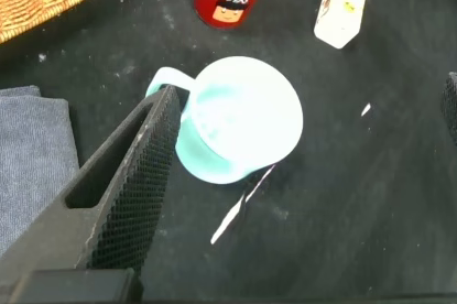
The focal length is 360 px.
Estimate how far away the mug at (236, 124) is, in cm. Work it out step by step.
Physical size ≈ 7.5 cm
Endpoints: (208, 66), (258, 168)
Apparent size = √((258 - 208)² + (168 - 66)²) = 114 px
Distance from the camera = focal length × physical size / apparent size = 360 × 7.5 / 114 = 23.7 cm
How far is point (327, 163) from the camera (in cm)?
36.3
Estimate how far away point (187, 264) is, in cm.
27.1
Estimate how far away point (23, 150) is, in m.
0.235
